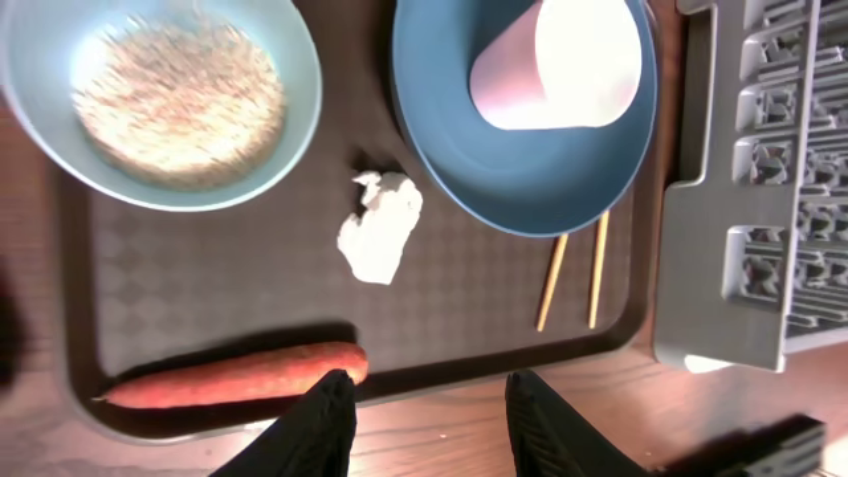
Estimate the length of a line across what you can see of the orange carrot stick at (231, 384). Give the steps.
Physical size ≈ 2.3 cm
Opposite edges: (227, 359), (235, 402)
Apparent size = sqrt((235 - 227)^2 + (402 - 359)^2) = 44 px
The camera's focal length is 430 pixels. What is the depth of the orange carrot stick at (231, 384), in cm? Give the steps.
Depth = focal length * physical size / apparent size = 430 * 2.3 / 44 = 22.5 cm
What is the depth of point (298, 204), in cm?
25.3
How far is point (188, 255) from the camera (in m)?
0.23
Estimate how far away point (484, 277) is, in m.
0.31
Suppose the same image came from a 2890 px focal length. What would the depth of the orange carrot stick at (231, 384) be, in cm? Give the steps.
Depth = focal length * physical size / apparent size = 2890 * 2.3 / 44 = 151.1 cm
